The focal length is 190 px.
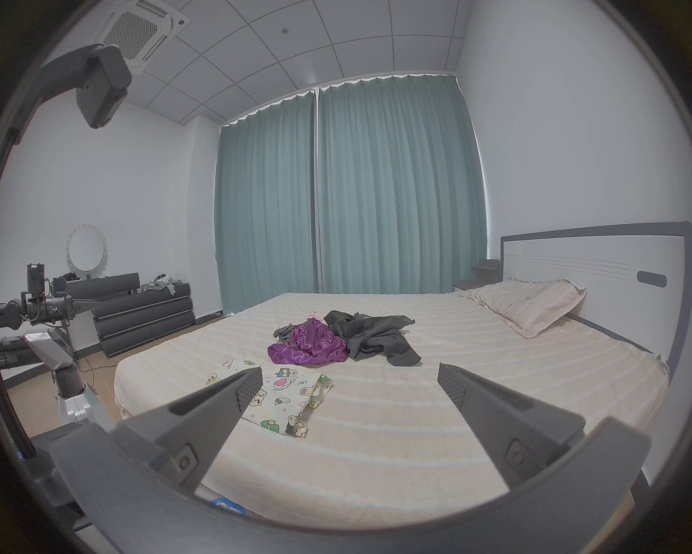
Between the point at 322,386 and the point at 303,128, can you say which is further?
the point at 303,128

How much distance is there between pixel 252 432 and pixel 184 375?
0.356 m

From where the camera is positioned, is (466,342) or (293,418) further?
(466,342)

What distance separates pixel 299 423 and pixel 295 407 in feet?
0.121

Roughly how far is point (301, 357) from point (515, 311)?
37.62 inches

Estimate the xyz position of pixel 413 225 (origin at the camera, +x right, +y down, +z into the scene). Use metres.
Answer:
(0.666, -0.505, 1.727)

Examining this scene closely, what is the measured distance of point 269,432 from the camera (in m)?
0.294

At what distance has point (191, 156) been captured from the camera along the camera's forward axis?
1.707 meters

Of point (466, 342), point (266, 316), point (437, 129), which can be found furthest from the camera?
point (437, 129)

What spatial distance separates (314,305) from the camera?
128.8cm

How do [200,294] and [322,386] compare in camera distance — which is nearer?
[322,386]

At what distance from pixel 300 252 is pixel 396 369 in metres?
1.761

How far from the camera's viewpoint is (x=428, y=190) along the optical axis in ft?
5.381

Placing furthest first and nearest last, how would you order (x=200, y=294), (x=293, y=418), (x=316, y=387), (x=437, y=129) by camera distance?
(x=200, y=294) → (x=437, y=129) → (x=316, y=387) → (x=293, y=418)

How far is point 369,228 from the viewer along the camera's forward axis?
182.1cm

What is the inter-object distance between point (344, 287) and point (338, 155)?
55.47 inches

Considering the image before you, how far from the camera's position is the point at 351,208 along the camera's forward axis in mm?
1825

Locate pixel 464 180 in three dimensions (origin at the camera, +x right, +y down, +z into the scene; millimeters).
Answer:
(1188, -972, 1544)

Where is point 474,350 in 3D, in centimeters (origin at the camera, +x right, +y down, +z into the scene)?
(44.3, 24.9, 54.0)

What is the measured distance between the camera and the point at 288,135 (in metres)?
1.867

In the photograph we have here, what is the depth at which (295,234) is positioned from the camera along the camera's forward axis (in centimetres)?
203.0

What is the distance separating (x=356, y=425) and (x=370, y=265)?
1.626m

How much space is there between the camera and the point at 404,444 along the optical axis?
0.262 m
